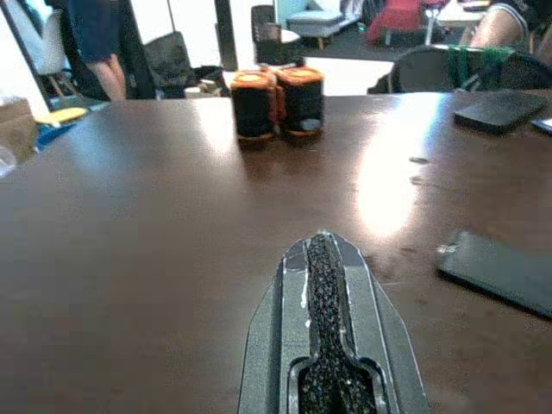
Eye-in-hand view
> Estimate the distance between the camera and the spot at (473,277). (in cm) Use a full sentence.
From where the picture was taken, the spot at (473,277) is about 27.2 centimetres away.
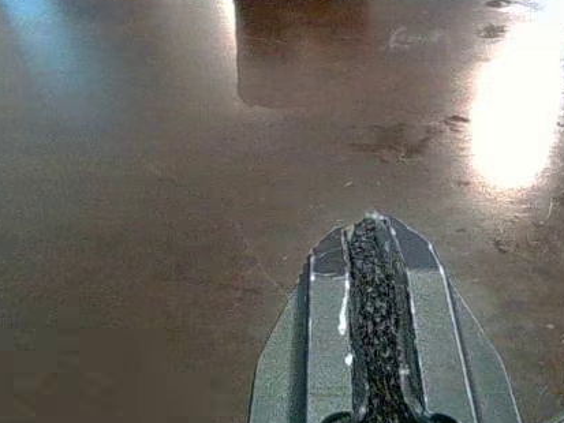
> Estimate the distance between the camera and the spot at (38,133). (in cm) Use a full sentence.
From where the picture was taken, the spot at (38,133) is about 34.4 centimetres away.
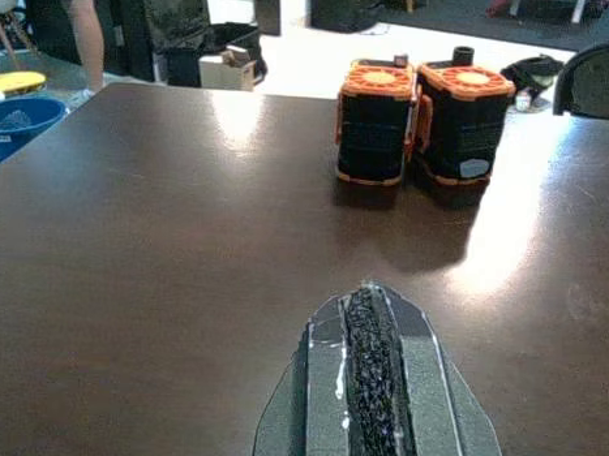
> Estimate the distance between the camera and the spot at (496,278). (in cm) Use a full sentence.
From where the picture was taken, the spot at (496,278) is about 34.1 centimetres away.
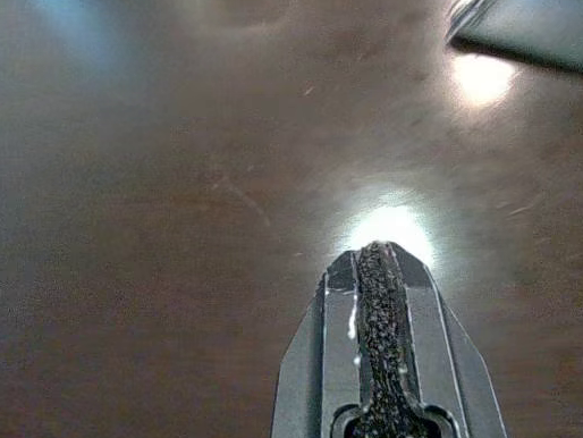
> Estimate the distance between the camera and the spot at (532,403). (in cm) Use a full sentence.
From where the picture was taken, the spot at (532,403) is about 12.2 centimetres away.
